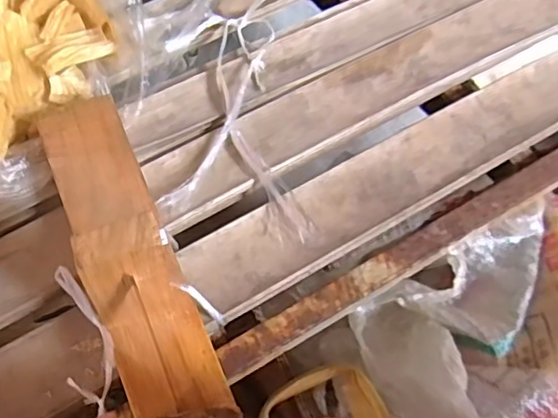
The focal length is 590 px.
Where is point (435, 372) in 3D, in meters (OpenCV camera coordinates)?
(0.107, 0.118, 0.442)

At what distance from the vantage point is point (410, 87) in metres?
0.51

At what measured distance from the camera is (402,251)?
17.36 inches

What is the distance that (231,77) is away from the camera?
49.5 centimetres

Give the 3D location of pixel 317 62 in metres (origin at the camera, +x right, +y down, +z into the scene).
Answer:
(0.026, -0.120, 0.519)

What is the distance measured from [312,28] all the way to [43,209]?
27.8 cm

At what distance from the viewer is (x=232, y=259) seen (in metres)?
0.41

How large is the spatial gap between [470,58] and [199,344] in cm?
33.6

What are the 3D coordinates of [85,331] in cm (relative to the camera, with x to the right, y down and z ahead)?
(-12.6, 7.9, 36.1)

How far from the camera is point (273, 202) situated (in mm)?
433

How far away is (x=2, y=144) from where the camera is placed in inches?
16.29

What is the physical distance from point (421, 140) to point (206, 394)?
265 mm

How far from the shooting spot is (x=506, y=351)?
496mm

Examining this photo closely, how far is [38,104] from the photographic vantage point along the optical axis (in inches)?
17.23

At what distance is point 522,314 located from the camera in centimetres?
51.0

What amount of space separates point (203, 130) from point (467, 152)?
20.1 centimetres
